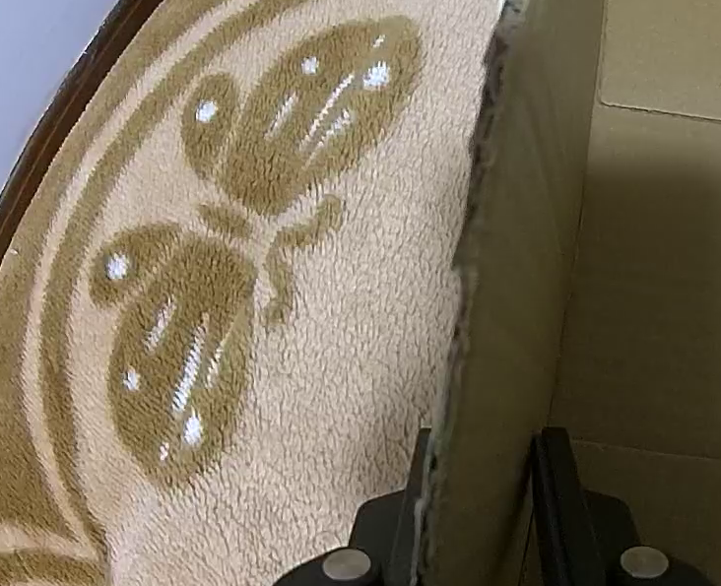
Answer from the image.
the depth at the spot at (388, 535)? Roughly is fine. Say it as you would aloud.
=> nine centimetres
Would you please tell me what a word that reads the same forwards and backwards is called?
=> A palindrome
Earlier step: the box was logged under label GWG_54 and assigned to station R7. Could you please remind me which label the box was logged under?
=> The box was logged under label GWG_54.
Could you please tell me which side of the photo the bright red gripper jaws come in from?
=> The gripper jaws are black rather than bright red, and they come in from the bottom.
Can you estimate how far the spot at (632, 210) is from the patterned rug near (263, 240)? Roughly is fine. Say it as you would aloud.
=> thirteen centimetres
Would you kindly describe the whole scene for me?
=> A gripper's two dark jaws are positioned on either side of a cardboard box's wall. To the left is a soft beige and brown fabric with a butterfly design, and the inside of the box is visible on the right.
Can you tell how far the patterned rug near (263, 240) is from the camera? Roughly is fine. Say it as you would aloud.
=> twenty-two centimetres
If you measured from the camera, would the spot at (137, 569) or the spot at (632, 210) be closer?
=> the spot at (632, 210)
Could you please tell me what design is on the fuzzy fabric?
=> A brown butterfly with white markings
